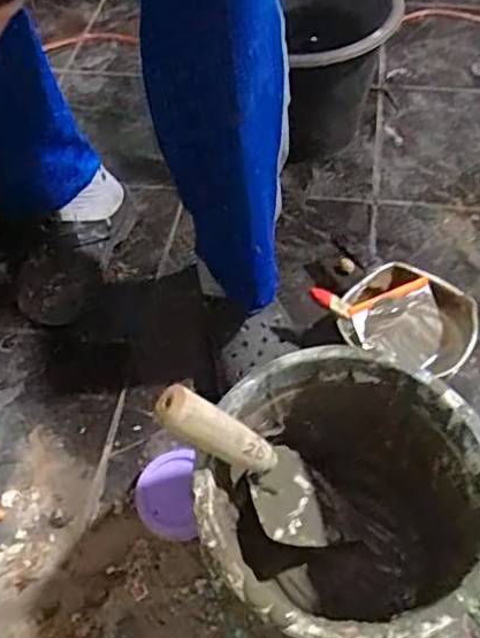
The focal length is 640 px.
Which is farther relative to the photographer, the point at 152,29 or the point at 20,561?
the point at 20,561

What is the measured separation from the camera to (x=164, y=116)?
2.091ft

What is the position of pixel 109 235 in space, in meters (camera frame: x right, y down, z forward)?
(-0.186, -0.121, 0.930)

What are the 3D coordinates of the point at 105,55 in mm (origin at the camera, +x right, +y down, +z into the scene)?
(-267, -523, 1285)

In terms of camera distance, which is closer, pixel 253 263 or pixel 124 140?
pixel 253 263

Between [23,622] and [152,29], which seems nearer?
[152,29]

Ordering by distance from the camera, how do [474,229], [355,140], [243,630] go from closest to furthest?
[243,630]
[474,229]
[355,140]

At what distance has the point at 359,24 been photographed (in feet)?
3.066

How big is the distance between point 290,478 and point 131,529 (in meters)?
0.202

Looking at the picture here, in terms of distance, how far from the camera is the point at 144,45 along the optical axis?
597 millimetres

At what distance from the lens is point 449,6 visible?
4.392ft

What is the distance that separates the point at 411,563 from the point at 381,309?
0.973ft

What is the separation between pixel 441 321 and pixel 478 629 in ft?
1.192

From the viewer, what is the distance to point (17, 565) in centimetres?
71.0

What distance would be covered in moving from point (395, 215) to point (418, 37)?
1.663 ft

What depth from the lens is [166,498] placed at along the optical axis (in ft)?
2.369

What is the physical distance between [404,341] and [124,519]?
39.6cm

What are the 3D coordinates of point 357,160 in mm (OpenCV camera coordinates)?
(197, -266, 1071)

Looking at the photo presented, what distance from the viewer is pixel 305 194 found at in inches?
40.78

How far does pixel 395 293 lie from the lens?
2.701ft

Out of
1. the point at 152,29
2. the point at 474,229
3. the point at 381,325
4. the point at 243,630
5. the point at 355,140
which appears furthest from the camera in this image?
the point at 355,140

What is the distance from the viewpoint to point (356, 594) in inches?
26.78

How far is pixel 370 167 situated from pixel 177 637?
75.3 centimetres
